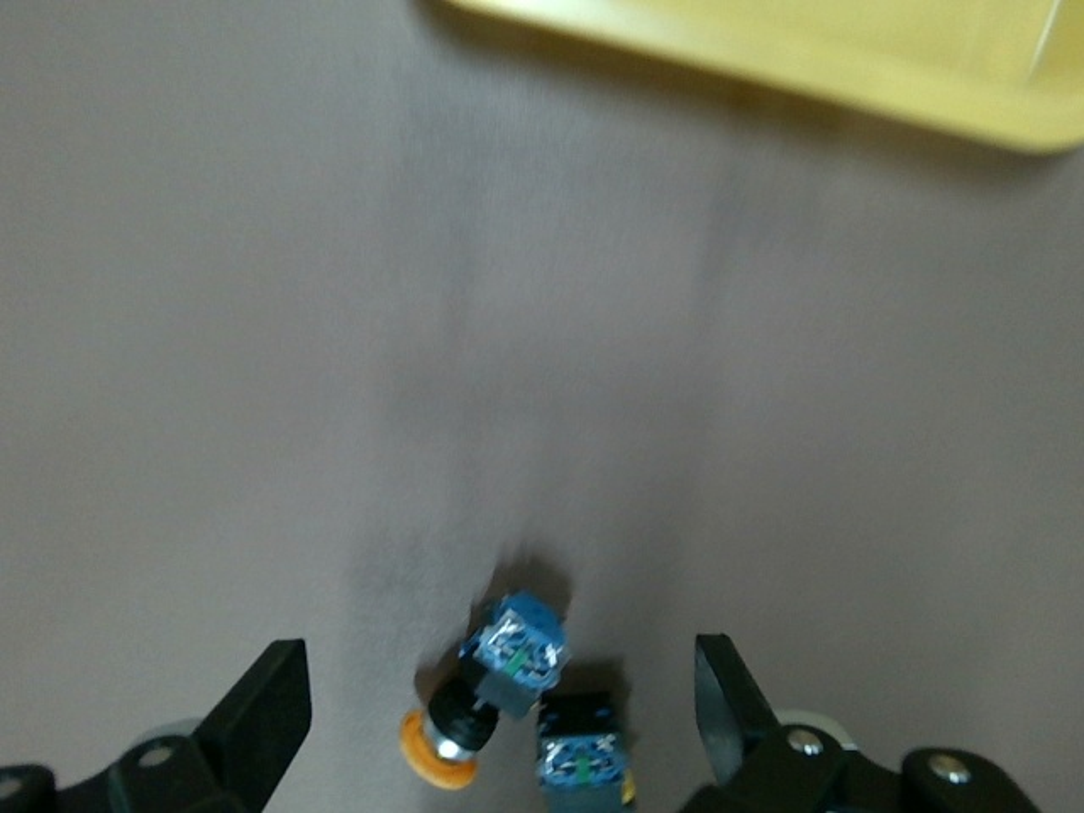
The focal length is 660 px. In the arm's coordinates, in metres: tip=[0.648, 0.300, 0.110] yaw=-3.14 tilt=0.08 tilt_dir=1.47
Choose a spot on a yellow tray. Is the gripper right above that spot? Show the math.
Yellow tray: pixel (976, 68)
Spot straight below the gripper: (519, 498)
Error right in the picture ≈ 0.173 m
Error up in the picture ≈ 0.166 m
Picture right, in the arm's axes = (cos(yaw), sin(yaw)) = (cos(-3.14), sin(-3.14)) = (-1.000, -0.002)
Picture up, in the arm's axes = (-sin(yaw), cos(yaw)) = (0.002, -1.000)
Move = error right × picture right + error up × picture up = 0.173 × (-1.000, -0.002) + 0.166 × (0.002, -1.000) = (-0.173, -0.166) m
New position = tip + move = (0.648, 0.300) + (-0.173, -0.166) = (0.475, 0.134) m
Length of the move = √((-0.173)² + (-0.166)²) = 0.240 m
Lined up (within 0.02 m)? 0.240 ≥ 0.02, so no
